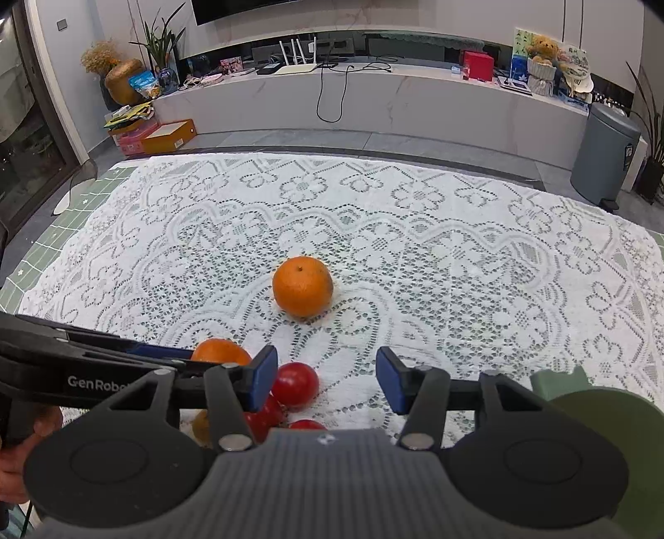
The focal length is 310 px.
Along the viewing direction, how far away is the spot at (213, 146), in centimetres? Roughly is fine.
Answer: It's roughly 147 centimetres from the lens.
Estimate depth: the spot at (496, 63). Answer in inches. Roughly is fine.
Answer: 42 inches from the camera.
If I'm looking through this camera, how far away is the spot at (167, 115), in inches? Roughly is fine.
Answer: I'd estimate 62 inches.
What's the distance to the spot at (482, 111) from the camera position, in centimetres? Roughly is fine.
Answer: Estimated at 106 centimetres.
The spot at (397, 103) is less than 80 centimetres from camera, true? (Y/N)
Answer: N
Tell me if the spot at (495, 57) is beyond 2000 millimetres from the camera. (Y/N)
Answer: N
